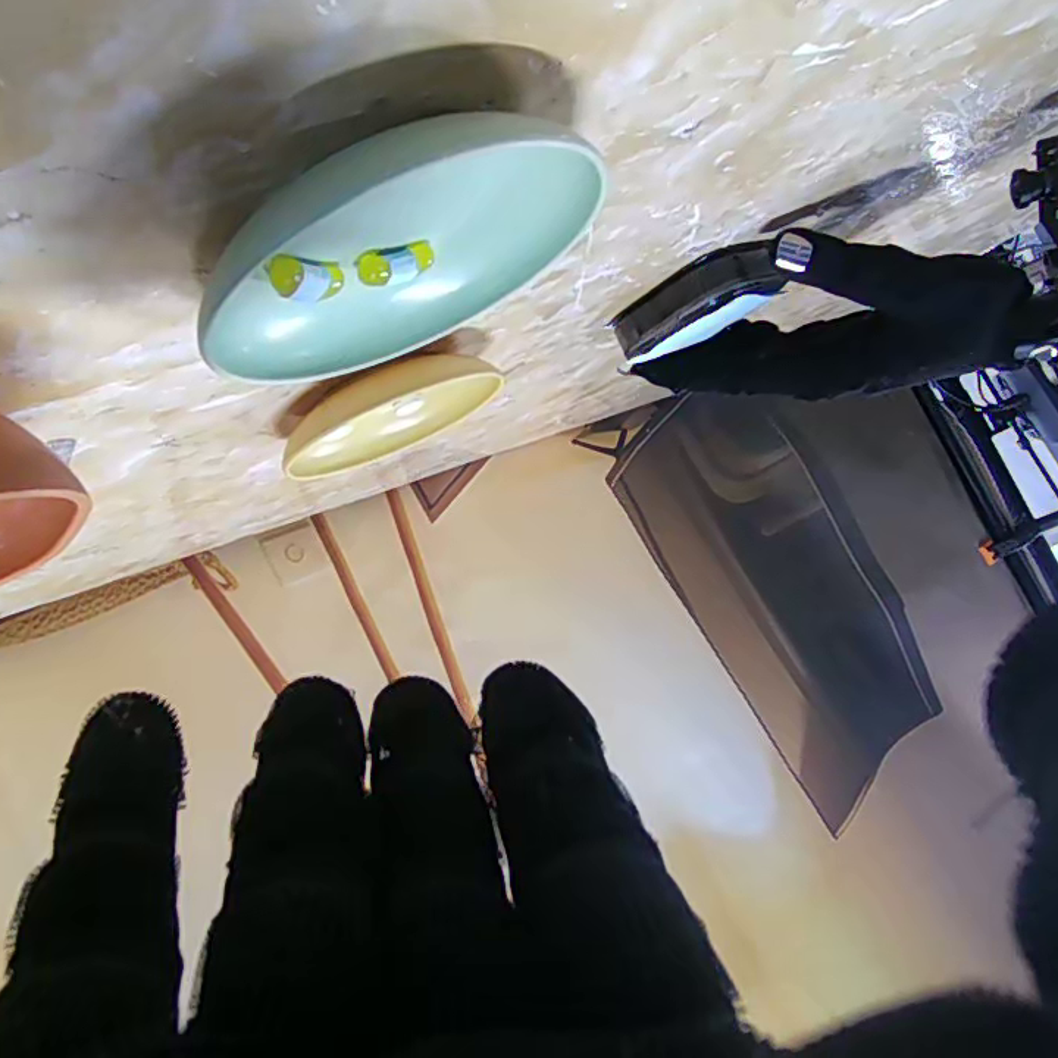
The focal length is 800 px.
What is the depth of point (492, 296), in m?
0.229
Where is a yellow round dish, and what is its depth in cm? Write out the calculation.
Position in the image: (426, 391)
Opposite edges: (283, 454), (490, 366)
Apparent span = √((490 − 283)² + (454 − 366)²) = 225 px
Actual span ≈ 8.8 cm
Depth = focal length × actual span ÷ apparent span = 800 × 8.8 ÷ 225 = 31.3 cm
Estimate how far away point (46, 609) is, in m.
0.500
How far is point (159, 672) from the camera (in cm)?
52.3
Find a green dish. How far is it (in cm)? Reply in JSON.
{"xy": [420, 225], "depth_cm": 19.9}
